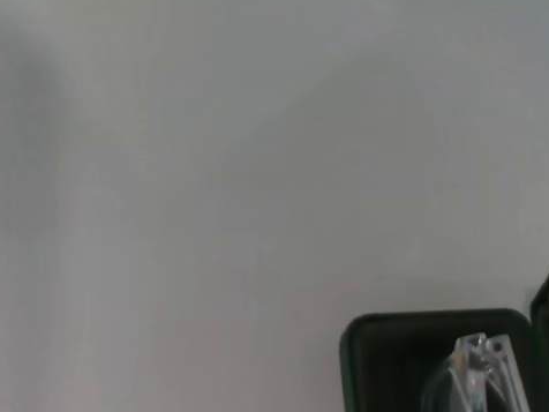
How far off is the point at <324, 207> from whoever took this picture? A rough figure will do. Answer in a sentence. The distance between the lens and the point at <324, 207> is 26 centimeters.
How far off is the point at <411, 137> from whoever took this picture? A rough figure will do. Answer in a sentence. The distance between the lens and the point at <411, 137> is 27 centimeters.
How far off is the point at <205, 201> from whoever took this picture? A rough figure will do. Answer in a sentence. The distance between the lens and the point at <205, 201> is 25 centimeters.
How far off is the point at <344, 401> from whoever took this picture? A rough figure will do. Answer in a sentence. The distance between the lens and the point at <344, 401> is 23 centimeters.
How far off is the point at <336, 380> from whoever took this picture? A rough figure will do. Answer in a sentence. The distance between the lens and the point at <336, 380> is 23 centimeters.
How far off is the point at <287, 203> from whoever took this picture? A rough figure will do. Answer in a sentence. The distance between the lens and the point at <287, 203> is 26 centimeters.
